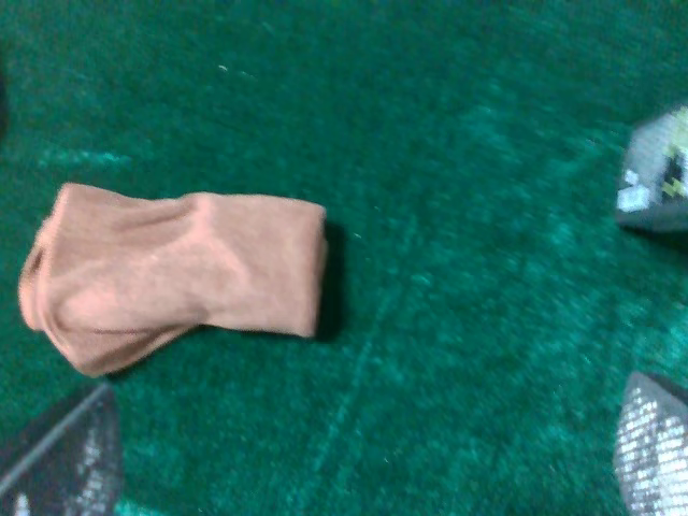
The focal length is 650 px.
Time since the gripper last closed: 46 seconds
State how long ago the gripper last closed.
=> 46 seconds
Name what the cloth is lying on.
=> a green, fuzzy-looking surface
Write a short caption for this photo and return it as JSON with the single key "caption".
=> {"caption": "An orange-pink cloth on a dark green surface, seen between gripper fingers"}
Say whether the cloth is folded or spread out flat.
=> folded
How far off is the towel seen at column 177, row 274 from whoever took this picture (millimeters)? A rough figure will do. Answer in a sentence.
=> The towel seen at column 177, row 274 sits 379 millimetres from the camera.
